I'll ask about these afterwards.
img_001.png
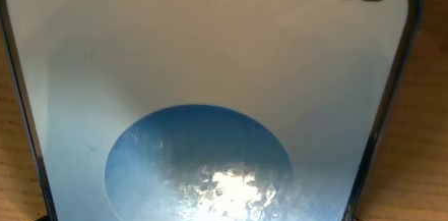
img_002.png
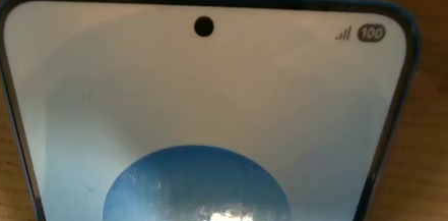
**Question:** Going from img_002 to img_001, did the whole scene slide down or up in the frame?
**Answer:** up

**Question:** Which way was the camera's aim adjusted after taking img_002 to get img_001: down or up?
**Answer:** down

